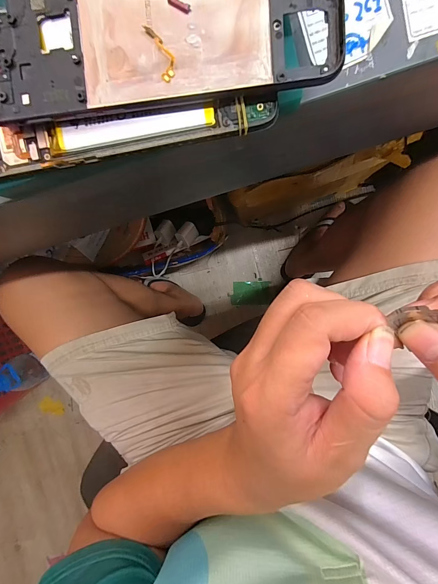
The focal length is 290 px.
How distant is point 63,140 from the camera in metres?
0.13

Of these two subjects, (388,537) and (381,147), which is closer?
(388,537)

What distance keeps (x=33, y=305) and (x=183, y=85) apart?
1.274 ft

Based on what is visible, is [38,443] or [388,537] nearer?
[388,537]

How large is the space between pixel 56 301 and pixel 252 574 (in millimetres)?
382

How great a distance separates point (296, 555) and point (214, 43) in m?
0.32

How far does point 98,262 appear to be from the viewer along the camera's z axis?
58.8cm

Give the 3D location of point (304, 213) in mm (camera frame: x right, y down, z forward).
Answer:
(250, -230, 849)

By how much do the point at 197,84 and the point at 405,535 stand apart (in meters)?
0.33

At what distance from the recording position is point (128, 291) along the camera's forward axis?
572mm

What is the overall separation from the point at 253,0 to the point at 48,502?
141.8 centimetres

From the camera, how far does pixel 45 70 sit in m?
0.13

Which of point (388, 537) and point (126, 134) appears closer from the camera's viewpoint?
point (126, 134)

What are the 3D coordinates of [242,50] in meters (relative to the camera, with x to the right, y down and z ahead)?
(0.010, -0.101, 0.121)

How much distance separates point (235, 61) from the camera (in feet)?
0.40

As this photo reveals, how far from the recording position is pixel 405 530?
22.4cm

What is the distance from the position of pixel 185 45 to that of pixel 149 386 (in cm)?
37.4

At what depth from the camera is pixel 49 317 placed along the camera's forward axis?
1.362ft

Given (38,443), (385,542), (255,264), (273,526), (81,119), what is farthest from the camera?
(38,443)

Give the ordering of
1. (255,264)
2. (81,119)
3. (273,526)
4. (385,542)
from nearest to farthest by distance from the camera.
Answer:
(81,119) → (385,542) → (273,526) → (255,264)

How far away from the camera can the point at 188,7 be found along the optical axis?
0.396 ft

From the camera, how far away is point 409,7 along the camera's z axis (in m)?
0.14

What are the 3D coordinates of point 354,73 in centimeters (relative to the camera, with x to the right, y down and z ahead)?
(6.6, -10.7, 14.2)
